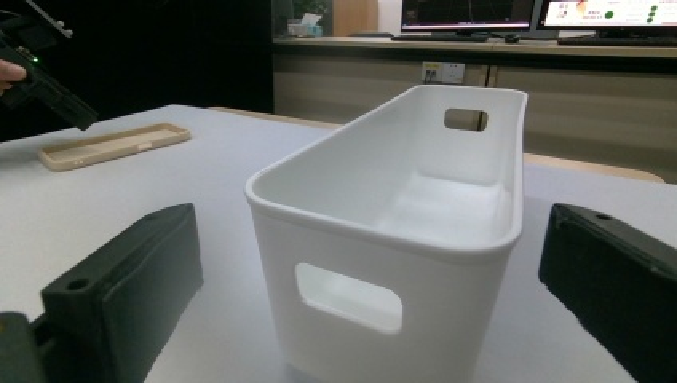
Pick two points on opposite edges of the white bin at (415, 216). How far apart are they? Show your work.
Actual size ≈ 8.8 cm
Edges: (256, 233), (519, 233)
Apparent size = 519 - 256 = 263 px
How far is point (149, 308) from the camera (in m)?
0.065
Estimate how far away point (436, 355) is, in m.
0.118
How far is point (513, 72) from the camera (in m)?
1.338
